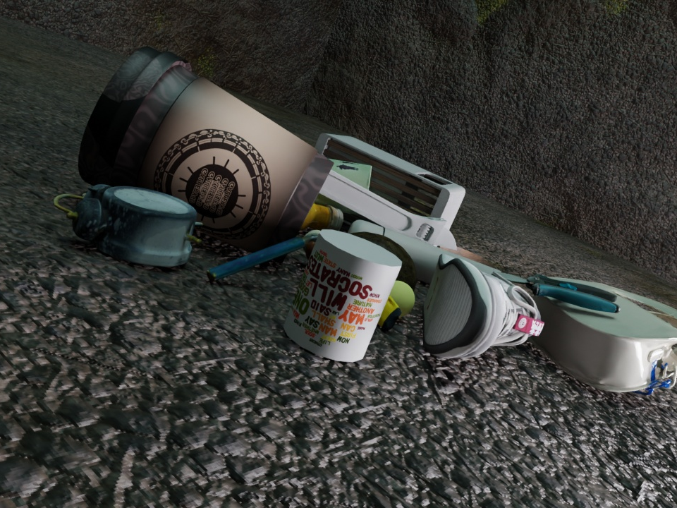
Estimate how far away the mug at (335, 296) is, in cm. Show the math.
Edges: (365, 239), (317, 355)
True span across the line of sight ≈ 11.0 cm
Span in pixels = √((365 - 317)² + (355 - 239)²) = 126 px
Focal length ≈ 650 px
Depth = focal length · true span / span in pixels = 650 · 11.0 / 126 = 56.7 cm
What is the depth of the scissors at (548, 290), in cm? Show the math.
Edges: (493, 272), (618, 306)
True span across the line of sight ≈ 15.5 cm
Span in pixels = √((618 - 493)² + (306 - 272)²) = 130 px
Depth = focal length · true span / span in pixels = 650 · 15.5 / 130 = 77.5 cm
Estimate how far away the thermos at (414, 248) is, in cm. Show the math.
Edges: (348, 232), (437, 265)
True span across the line of sight ≈ 13.2 cm
Span in pixels = √((437 - 348)² + (265 - 232)²) = 95 px
Depth = focal length · true span / span in pixels = 650 · 13.2 / 95 = 90.3 cm
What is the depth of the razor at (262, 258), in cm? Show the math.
Edges: (207, 276), (318, 235)
True span across the line of sight ≈ 11.4 cm
Span in pixels = √((318 - 207)² + (276 - 235)²) = 118 px
Depth = focal length · true span / span in pixels = 650 · 11.4 / 118 = 62.8 cm
